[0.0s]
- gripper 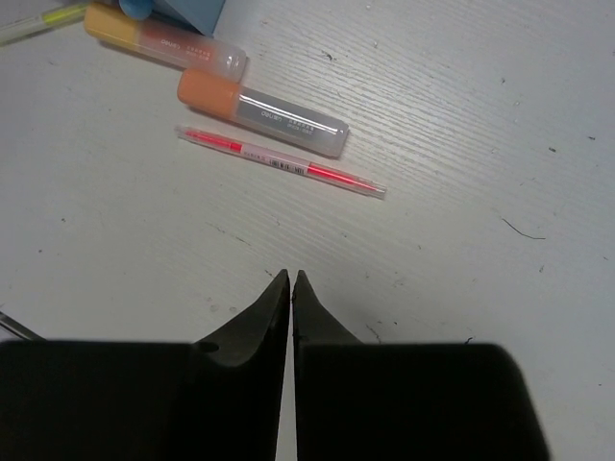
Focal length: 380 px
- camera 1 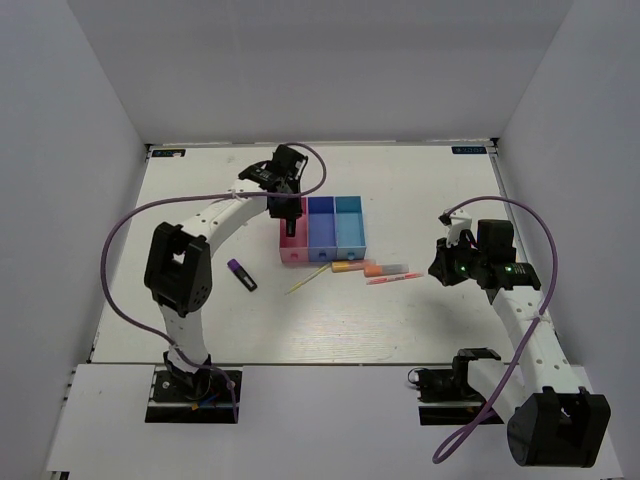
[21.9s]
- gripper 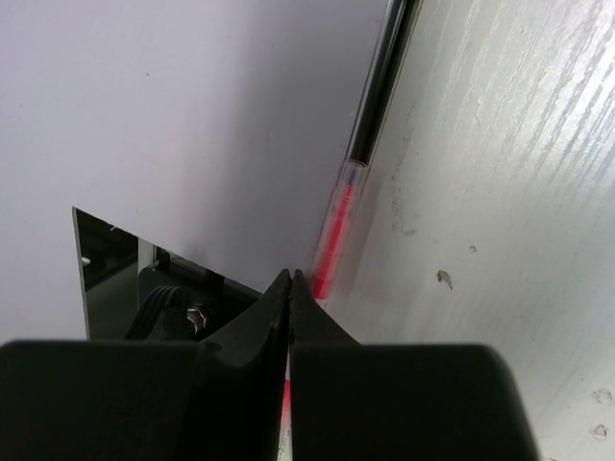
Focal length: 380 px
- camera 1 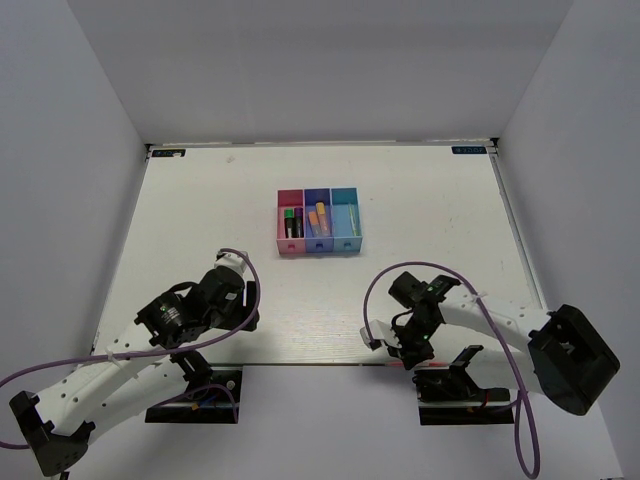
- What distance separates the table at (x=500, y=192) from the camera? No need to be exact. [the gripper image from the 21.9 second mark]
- 11 cm
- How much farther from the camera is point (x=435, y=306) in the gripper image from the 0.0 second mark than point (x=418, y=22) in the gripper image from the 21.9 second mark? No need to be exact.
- 14 cm
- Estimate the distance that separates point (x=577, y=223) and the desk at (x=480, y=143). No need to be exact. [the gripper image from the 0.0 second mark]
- 8 cm
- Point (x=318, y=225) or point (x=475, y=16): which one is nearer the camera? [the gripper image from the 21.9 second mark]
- point (x=475, y=16)
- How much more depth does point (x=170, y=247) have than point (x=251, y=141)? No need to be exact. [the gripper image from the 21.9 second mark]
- 4 cm
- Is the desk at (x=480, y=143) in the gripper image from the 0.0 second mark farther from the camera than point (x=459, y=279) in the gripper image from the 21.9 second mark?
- yes
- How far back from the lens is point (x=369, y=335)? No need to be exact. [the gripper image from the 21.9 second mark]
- 15 cm
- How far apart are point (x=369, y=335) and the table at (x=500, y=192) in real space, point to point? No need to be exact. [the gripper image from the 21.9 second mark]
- 7 cm
